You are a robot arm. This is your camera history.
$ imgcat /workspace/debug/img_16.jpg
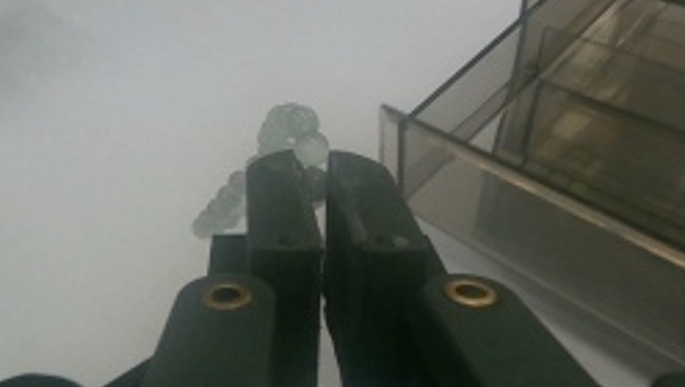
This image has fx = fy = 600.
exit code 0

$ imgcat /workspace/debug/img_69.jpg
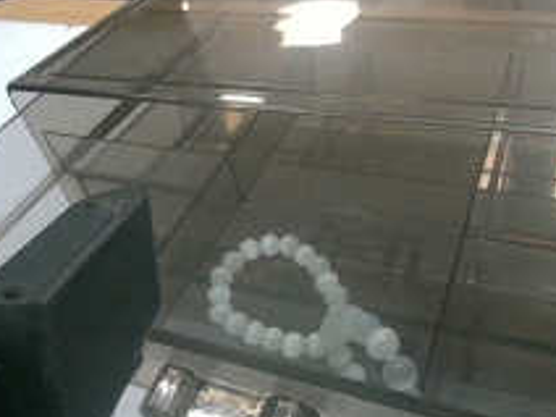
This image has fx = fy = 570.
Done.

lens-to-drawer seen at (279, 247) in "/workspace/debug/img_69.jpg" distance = 16 cm
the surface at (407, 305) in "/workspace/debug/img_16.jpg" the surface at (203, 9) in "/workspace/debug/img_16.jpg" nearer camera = the surface at (407, 305) in "/workspace/debug/img_16.jpg"
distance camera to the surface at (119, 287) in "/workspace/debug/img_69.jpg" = 9 cm
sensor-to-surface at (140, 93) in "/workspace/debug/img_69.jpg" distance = 17 cm
